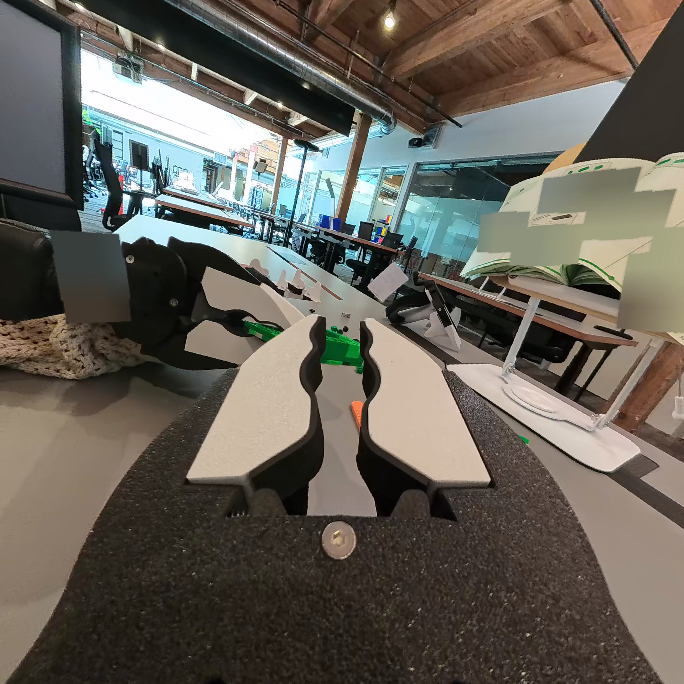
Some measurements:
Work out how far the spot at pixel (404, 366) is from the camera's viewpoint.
~9.5 cm

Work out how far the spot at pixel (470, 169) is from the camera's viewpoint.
~464.0 cm

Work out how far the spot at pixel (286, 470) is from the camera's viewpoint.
~6.7 cm

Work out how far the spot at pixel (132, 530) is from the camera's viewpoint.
~5.4 cm

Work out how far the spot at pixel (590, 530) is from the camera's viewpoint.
~22.4 cm

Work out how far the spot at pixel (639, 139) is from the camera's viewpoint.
~37.0 cm

